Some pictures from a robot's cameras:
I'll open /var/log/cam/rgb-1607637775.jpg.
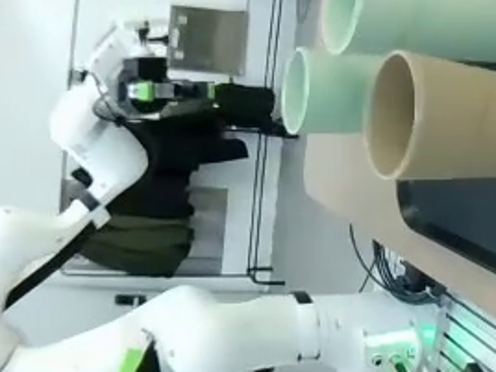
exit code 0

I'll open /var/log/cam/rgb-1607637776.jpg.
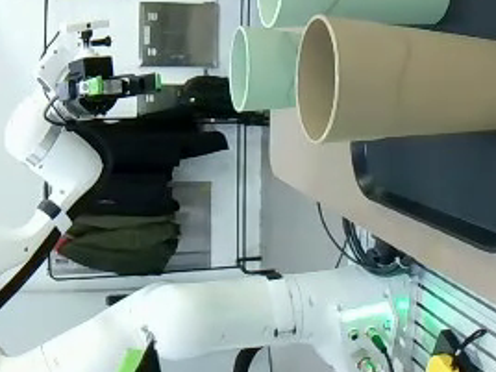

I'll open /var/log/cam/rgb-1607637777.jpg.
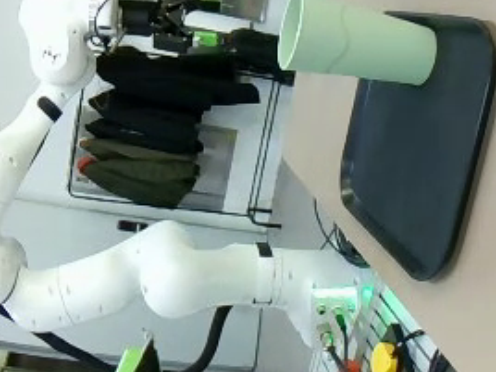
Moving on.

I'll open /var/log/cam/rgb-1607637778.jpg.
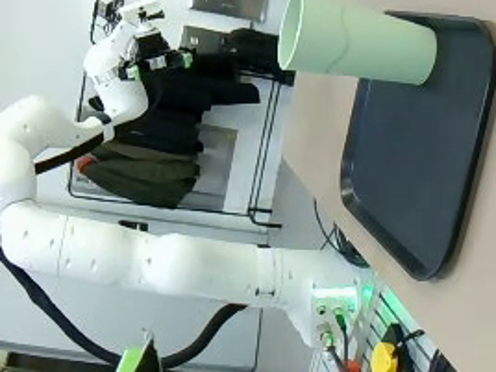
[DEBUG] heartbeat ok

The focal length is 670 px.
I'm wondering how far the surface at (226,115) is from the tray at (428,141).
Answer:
3.93 metres
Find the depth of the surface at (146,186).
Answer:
4.33 metres
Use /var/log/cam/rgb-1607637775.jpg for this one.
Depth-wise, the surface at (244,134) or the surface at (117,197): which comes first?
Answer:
The surface at (117,197)
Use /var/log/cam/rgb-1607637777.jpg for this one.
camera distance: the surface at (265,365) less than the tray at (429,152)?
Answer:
No
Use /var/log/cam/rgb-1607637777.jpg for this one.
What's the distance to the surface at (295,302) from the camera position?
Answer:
1.17 metres
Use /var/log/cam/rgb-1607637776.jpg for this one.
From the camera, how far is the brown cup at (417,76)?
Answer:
0.42 metres
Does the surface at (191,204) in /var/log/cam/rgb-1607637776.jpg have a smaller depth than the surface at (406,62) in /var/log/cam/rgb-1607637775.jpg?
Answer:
No
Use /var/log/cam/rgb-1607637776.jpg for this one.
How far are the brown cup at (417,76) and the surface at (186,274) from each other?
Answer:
4.18 metres
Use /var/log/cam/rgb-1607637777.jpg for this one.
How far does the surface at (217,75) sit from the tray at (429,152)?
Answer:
3.69 metres
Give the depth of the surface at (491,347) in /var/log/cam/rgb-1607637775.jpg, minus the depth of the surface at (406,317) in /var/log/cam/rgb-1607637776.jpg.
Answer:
-0.15 metres
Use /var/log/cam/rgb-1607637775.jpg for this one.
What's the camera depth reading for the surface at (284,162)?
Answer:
4.46 metres
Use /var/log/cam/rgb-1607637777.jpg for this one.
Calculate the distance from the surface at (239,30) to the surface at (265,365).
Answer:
2.32 metres
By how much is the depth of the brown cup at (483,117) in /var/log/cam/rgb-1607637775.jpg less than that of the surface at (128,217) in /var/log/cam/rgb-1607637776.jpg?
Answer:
3.69 metres
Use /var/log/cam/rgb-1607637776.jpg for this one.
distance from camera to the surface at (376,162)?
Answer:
0.72 metres
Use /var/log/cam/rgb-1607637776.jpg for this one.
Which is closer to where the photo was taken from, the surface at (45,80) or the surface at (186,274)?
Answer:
The surface at (45,80)
